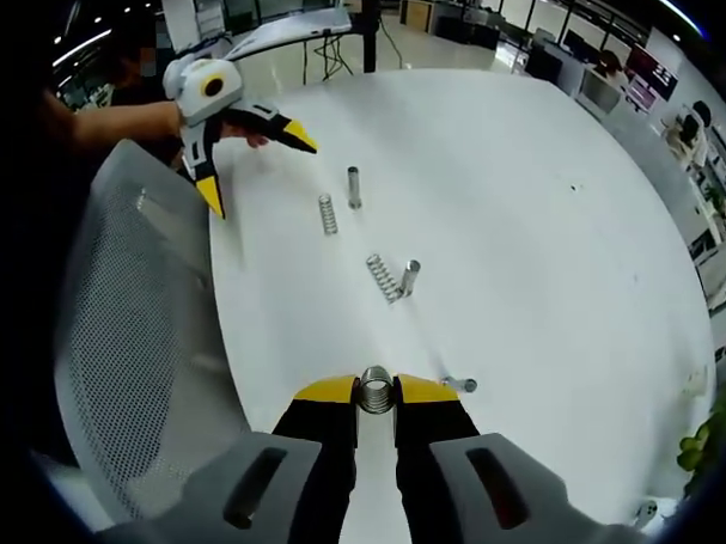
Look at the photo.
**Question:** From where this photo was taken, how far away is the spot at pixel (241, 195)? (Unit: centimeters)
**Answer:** Looks like 31.8 cm.

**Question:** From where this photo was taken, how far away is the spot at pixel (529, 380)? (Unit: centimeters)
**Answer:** Looks like 21.0 cm.

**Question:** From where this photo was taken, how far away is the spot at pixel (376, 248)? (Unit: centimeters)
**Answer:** Looks like 27.8 cm.

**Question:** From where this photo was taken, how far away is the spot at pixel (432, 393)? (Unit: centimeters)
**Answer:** Looks like 8.7 cm.

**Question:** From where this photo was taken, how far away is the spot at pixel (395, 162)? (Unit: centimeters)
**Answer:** Looks like 33.6 cm.

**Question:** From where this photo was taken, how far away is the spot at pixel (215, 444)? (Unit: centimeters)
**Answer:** Looks like 18.2 cm.

